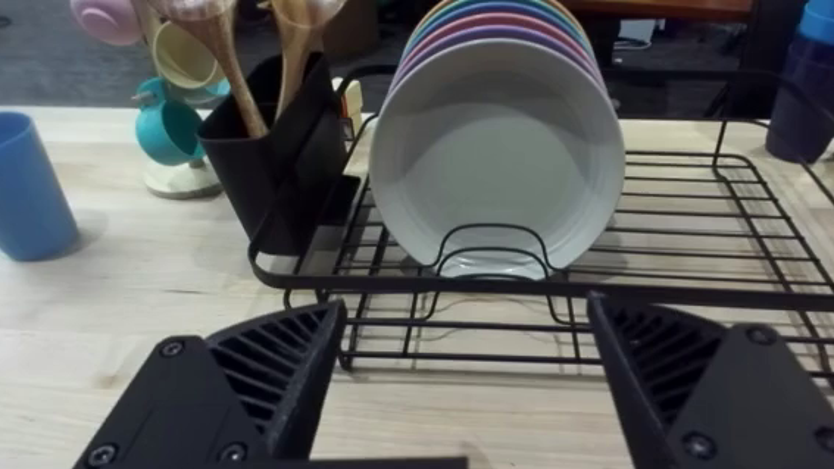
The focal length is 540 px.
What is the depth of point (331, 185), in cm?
44.6
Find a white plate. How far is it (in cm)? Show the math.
Location: (497, 163)
Opposite edges: (373, 149), (624, 154)
Size in pixels = √((624 - 373)² + (154 - 149)²) = 251 px
True size ≈ 17.0 cm
Depth = focal length × true size / size in pixels = 540 × 17.0 / 251 = 36.6 cm
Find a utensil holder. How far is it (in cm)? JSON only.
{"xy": [284, 153], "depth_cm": 35.9}
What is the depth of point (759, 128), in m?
0.613
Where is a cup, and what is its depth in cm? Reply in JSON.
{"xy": [25, 183], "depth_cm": 40.6}
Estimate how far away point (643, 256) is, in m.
0.444
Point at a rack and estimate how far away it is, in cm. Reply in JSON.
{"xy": [547, 288], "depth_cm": 27.8}
